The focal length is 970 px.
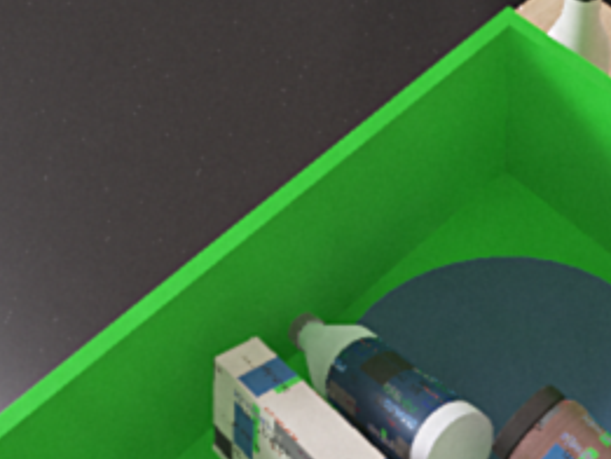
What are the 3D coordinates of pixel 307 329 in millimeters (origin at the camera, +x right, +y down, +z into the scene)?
(3, 81, 816)

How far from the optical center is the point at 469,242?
915mm

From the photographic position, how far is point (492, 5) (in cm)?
199.5

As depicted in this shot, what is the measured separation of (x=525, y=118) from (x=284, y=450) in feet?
1.190

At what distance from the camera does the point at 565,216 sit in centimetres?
90.9

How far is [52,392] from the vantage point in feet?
2.183

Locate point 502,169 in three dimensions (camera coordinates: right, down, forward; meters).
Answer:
(0.193, -0.058, 0.943)

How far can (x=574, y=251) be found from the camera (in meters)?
0.893

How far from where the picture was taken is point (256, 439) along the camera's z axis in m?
0.705

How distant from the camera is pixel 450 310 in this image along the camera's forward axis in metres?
0.874

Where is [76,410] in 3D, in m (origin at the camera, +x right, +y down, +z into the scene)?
(-0.157, 0.124, 0.698)

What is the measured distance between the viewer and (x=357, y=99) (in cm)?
192.6

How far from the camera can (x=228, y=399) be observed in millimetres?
720
